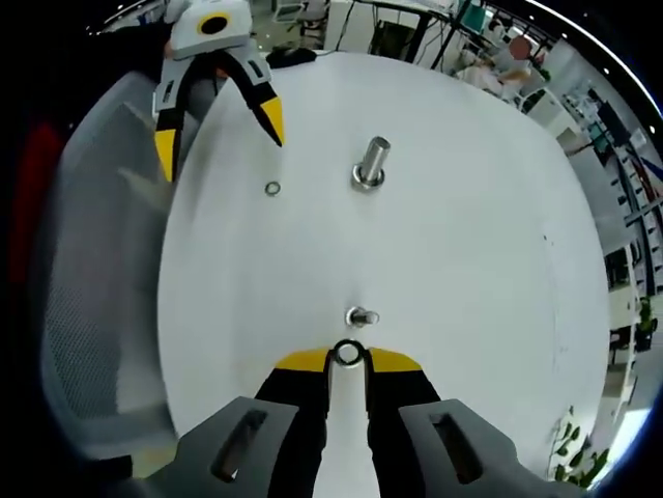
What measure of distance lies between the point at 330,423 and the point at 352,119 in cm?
36.9

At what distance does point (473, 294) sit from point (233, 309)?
258 millimetres

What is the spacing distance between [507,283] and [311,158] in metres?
0.300

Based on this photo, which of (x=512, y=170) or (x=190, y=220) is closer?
(x=190, y=220)

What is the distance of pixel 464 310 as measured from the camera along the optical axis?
0.212m

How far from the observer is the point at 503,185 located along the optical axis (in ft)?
0.935

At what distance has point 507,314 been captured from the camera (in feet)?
0.714

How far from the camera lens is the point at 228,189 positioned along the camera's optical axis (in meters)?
0.218

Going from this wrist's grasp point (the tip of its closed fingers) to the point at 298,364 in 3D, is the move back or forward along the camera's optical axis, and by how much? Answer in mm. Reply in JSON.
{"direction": "back", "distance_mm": 39}

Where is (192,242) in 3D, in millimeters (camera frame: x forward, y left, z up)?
(196, 155, 12)

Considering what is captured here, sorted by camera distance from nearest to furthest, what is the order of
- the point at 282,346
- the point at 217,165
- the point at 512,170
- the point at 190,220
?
the point at 282,346 < the point at 190,220 < the point at 217,165 < the point at 512,170

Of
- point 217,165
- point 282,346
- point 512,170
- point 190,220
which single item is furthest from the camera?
point 512,170

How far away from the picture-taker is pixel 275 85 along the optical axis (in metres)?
0.285

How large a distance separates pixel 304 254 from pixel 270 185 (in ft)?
0.289

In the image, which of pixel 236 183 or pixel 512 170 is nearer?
pixel 236 183

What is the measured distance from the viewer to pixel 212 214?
0.207m

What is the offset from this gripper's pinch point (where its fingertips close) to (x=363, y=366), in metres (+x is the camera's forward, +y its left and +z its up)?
(0.058, -0.018, -0.043)

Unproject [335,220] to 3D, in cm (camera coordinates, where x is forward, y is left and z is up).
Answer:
(22.2, 0.4, 3.4)

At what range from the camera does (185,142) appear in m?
0.233

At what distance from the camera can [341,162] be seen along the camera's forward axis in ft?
0.804

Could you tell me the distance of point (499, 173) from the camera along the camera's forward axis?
0.292 meters

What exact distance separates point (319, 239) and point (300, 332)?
0.090 m

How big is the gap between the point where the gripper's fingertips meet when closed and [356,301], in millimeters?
79

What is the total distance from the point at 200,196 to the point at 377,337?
24.4cm

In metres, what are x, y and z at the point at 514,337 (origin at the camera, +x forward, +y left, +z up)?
(0.210, -0.237, -0.113)

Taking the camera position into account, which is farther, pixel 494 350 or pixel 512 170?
pixel 512 170

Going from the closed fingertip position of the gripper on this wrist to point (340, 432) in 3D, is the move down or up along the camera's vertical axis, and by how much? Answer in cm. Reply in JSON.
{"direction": "down", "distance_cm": 11.0}
